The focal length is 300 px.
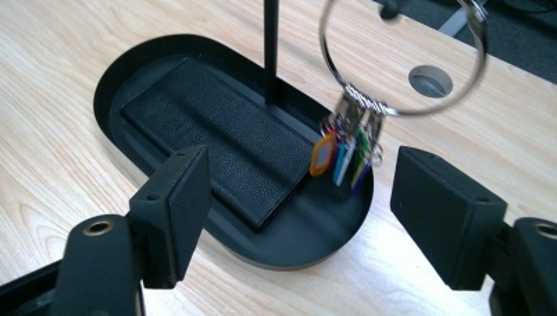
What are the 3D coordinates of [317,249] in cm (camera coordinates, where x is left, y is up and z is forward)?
(-3.3, -7.7, 25.4)

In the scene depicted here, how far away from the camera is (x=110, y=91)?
1.047ft

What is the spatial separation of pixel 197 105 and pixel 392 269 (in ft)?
0.77

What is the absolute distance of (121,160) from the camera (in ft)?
0.96

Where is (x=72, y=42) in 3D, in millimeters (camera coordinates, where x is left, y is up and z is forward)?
(251, 141, 364)

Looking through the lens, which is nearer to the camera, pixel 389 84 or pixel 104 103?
pixel 104 103

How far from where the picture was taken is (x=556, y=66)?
1190 millimetres

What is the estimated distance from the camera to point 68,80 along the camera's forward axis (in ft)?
1.10

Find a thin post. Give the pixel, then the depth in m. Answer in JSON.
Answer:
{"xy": [272, 45], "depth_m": 0.257}

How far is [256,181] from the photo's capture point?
268mm

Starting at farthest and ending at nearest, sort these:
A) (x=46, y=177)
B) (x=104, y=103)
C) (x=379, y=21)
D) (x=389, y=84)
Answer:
(x=379, y=21) > (x=389, y=84) > (x=104, y=103) > (x=46, y=177)

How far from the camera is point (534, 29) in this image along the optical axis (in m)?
1.28

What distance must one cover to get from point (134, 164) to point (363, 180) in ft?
0.70

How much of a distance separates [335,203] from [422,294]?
3.89 inches

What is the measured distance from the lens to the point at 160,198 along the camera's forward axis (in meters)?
0.07

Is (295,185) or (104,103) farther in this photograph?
(104,103)

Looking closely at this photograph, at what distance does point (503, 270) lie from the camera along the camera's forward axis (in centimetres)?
6.6

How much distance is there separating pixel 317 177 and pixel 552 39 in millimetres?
1560
